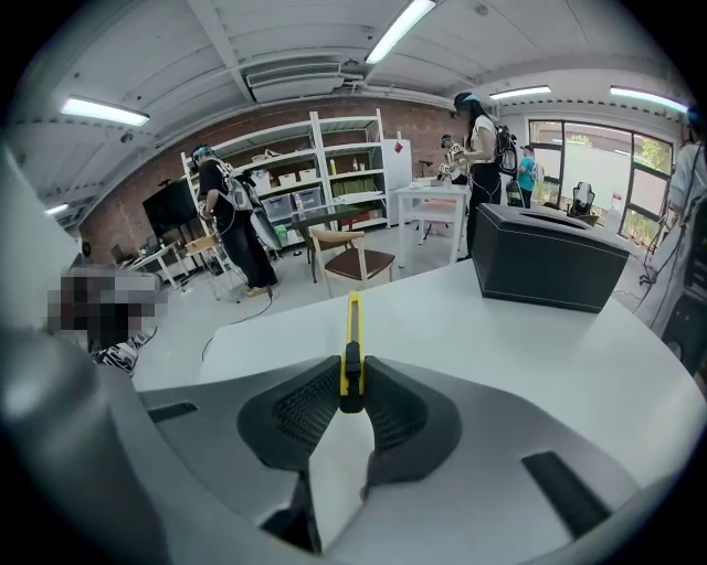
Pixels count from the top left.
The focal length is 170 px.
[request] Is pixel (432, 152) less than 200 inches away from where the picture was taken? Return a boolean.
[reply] True
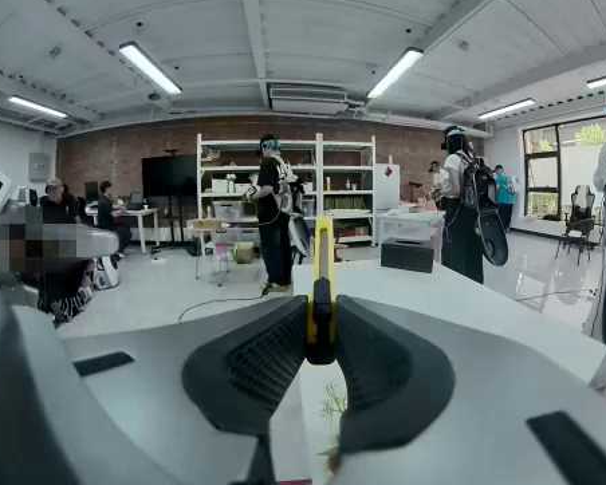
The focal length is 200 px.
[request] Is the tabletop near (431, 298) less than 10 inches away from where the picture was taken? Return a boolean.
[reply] False
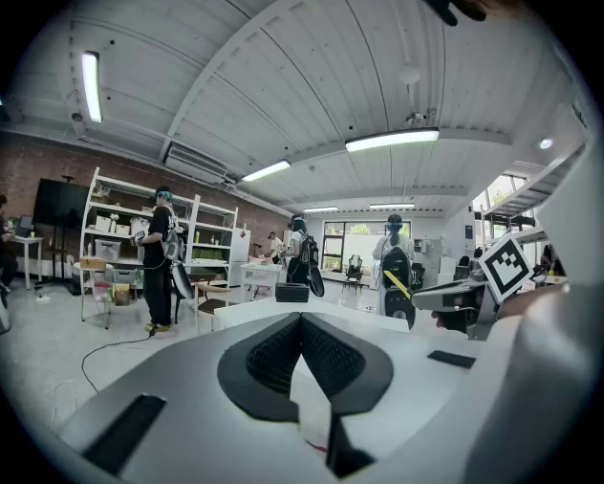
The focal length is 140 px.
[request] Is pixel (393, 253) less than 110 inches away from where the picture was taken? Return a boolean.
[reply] True
